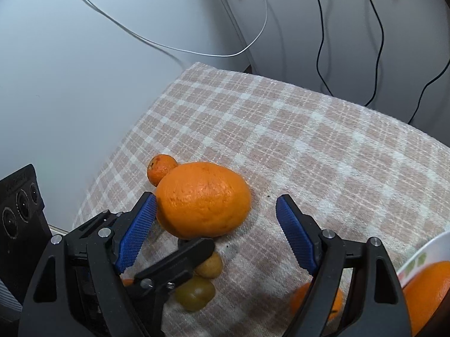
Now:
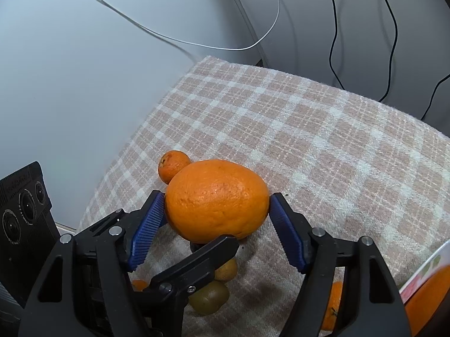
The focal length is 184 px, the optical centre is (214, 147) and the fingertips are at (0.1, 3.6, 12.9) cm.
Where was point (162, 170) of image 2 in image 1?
[150, 173]
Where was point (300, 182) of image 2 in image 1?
[281, 183]
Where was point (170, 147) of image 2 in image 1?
[159, 151]
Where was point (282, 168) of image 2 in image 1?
[265, 171]
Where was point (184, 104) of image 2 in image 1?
[173, 109]
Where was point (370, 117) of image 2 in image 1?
[352, 120]
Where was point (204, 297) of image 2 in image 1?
[191, 293]
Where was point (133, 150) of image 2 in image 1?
[124, 154]
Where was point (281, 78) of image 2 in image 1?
[266, 84]
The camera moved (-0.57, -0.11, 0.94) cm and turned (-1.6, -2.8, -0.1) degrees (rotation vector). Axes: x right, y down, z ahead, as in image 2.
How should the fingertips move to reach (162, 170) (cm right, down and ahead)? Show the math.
Match in image 1: (150, 173)
Lens distortion: small
Without the rotation = (150, 173) rotated by (1.6, 2.8, 0.1) degrees = (160, 167)
Shift in y = 167 - 170 = -3 px, too small to triangulate
Estimated depth ~ 18.5 cm
Right of the camera ~ -5.5 cm
Down from the camera ~ 2.4 cm
Offset = (right, down, depth) - fingertips = (-5.5, 2.4, 18.5) - (0.1, 3.6, 12.9) = (-5.6, -1.2, 5.6) cm
Between the fingers? no
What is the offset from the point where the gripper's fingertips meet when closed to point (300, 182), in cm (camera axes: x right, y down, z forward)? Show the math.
Match in image 1: (281, 183)
Lens distortion: small
Without the rotation = (281, 183) rotated by (1.6, 2.8, 0.1) degrees = (291, 178)
Shift in x = 291 - 300 = -9 px, too small to triangulate
Estimated depth ~ 14.0 cm
Right of the camera ~ 7.1 cm
Down from the camera ~ 2.9 cm
Offset = (right, down, depth) - fingertips = (7.1, 2.9, 14.0) - (0.1, 3.6, 12.9) = (7.0, -0.7, 1.1) cm
Between the fingers? no
